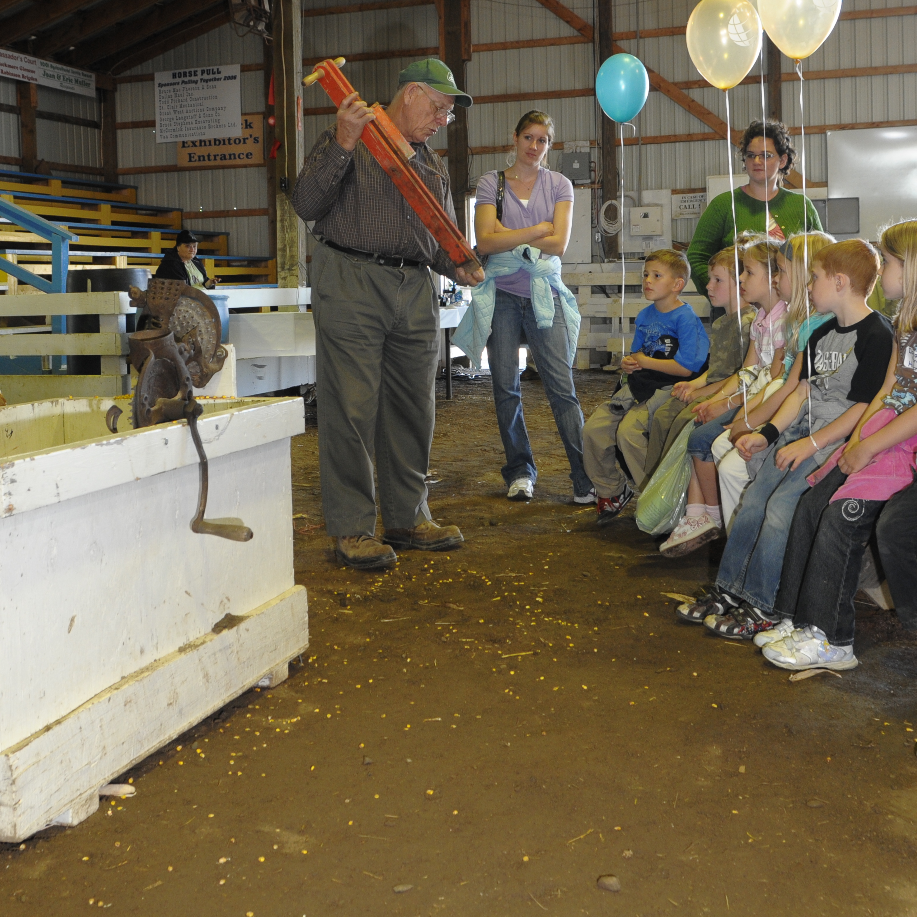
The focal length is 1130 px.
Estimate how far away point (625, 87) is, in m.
5.676
